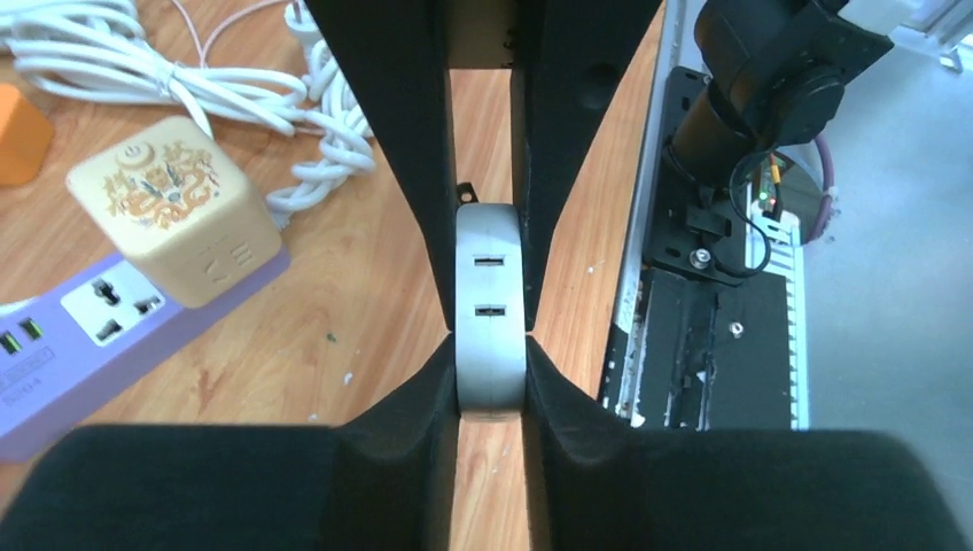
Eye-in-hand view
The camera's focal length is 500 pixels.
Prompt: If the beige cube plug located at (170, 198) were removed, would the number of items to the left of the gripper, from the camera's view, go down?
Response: yes

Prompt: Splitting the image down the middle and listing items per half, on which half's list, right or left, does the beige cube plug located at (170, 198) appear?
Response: left

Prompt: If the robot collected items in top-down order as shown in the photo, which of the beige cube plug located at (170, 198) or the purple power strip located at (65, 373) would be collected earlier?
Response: the beige cube plug

